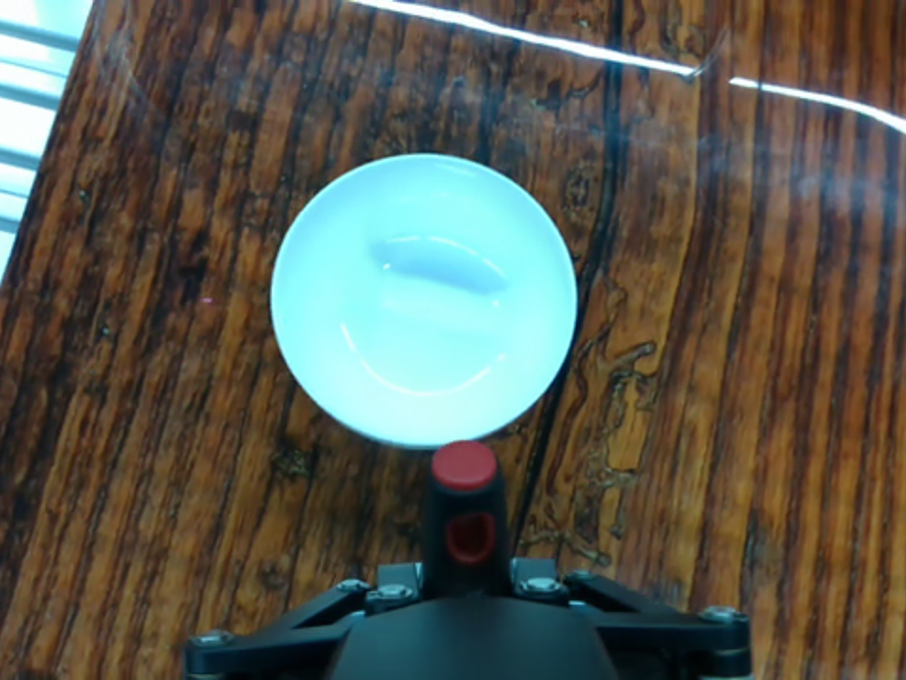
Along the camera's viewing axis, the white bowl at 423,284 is 0.50 metres out.
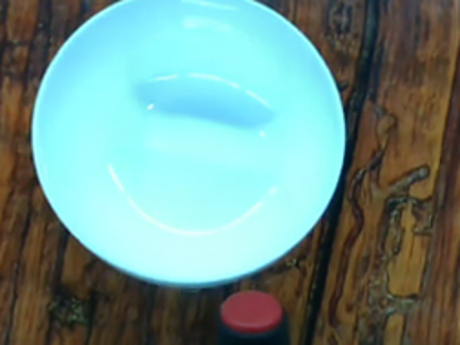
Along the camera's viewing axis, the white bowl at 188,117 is 0.47 metres out.
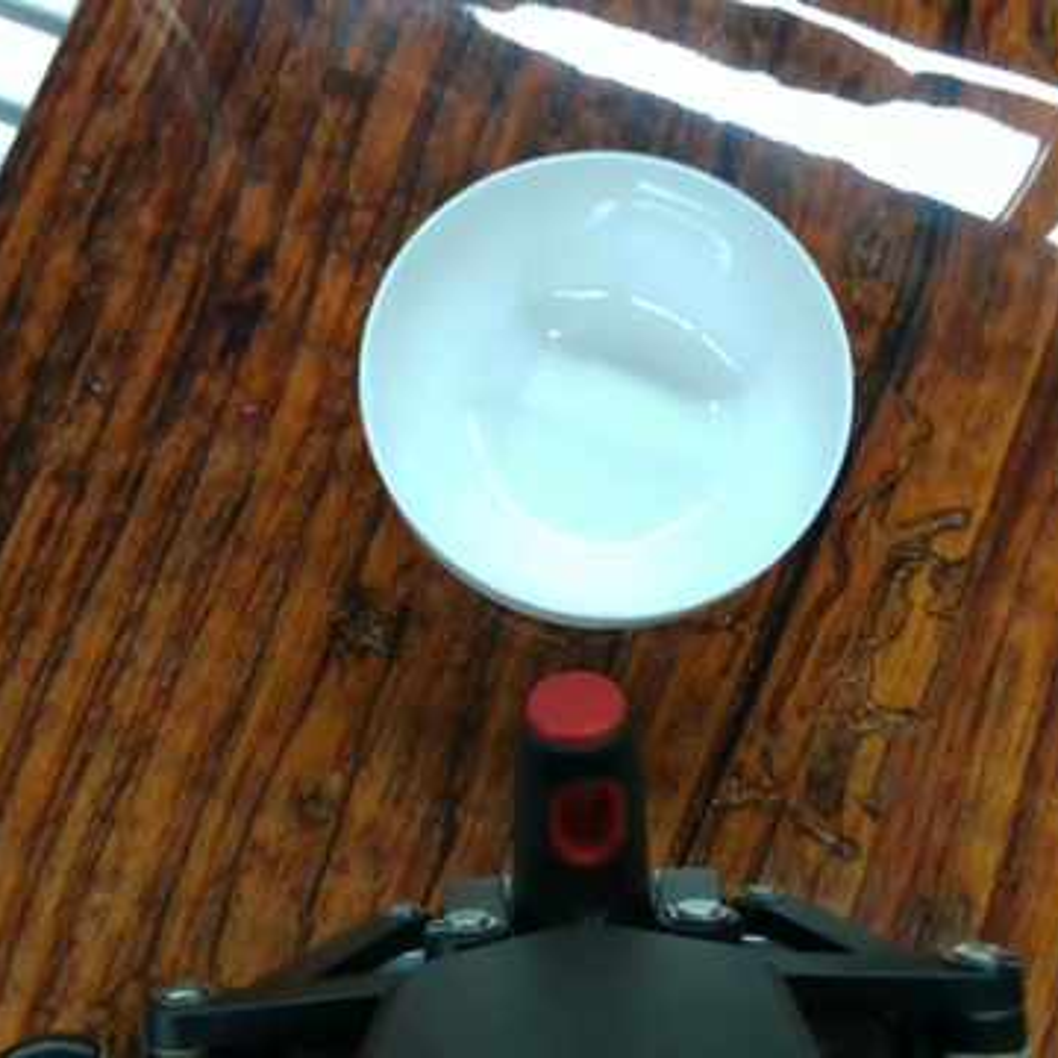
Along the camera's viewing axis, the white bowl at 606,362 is 0.48 metres out.
